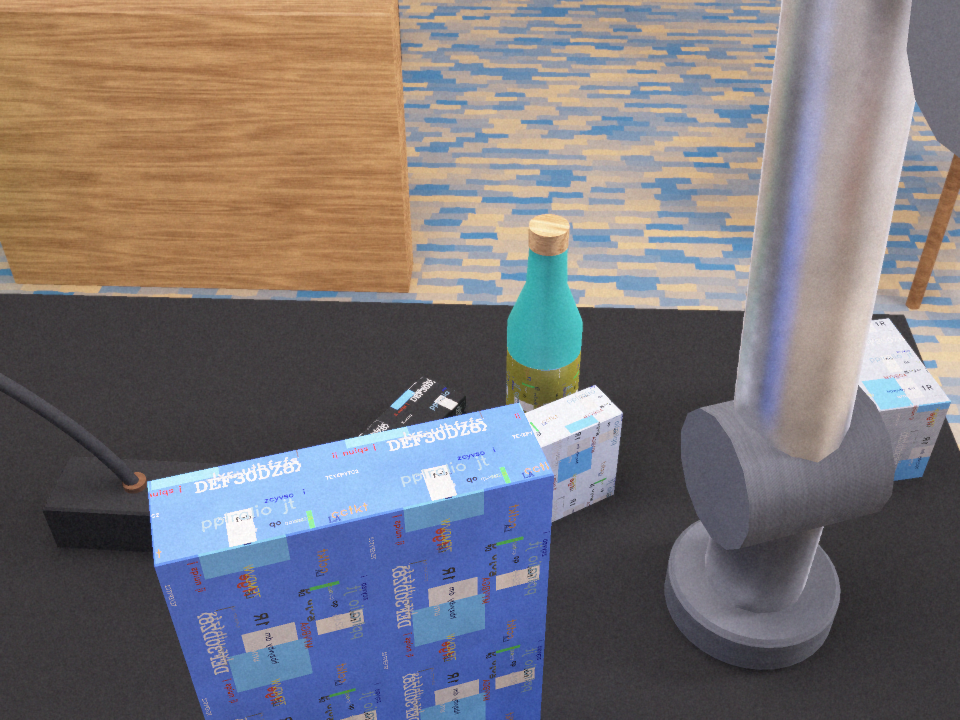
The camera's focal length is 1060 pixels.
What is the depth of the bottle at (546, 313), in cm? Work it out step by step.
Real size ≈ 5.3 cm
Edges: (511, 313), (579, 314)
Size in the image = √((579 − 511)² + (314 − 313)²) = 68 px
Depth = focal length × real size / size in the image = 1060 × 5.3 / 68 = 82.6 cm
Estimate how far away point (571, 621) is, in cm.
79.5
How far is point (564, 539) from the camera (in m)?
0.854
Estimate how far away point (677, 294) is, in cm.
216.6
